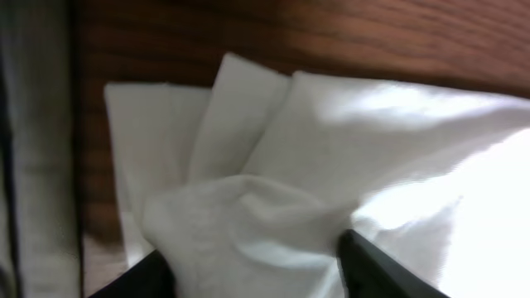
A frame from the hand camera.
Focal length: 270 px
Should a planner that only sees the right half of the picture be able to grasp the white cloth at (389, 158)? yes
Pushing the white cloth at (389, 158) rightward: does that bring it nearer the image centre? no
